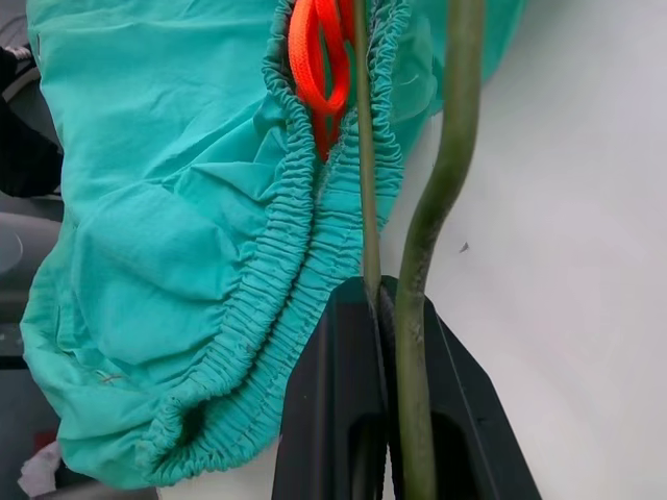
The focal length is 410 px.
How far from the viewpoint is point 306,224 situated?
4.06 inches

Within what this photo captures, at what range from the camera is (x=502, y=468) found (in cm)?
5.5

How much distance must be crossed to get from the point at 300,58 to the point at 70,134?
0.126 metres

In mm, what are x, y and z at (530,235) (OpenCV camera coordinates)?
(98, -7, 200)

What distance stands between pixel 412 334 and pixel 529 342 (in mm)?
140

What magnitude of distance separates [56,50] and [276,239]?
0.178m

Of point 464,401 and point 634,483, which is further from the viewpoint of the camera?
point 634,483

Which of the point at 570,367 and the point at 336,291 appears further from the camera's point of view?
the point at 570,367

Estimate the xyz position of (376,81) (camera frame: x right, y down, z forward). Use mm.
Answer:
(12, -41, 101)

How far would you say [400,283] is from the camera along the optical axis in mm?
65

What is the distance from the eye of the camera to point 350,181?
0.103 metres

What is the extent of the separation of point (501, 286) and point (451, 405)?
0.142 metres

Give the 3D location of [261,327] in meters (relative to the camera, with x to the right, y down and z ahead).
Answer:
(-0.017, 0.019, 0.103)

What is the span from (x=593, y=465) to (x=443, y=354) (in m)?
0.146

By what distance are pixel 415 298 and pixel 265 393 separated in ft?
0.175

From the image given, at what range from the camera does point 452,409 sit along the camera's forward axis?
0.197 feet

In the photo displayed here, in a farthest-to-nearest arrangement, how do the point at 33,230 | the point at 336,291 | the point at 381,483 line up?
the point at 33,230, the point at 336,291, the point at 381,483

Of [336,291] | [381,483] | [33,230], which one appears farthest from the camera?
[33,230]

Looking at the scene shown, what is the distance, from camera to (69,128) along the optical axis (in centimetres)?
17.8

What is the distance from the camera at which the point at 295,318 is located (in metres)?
0.106

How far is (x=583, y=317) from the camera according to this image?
18.6 cm

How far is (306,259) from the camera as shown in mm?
105

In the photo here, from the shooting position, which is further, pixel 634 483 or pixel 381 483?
pixel 634 483
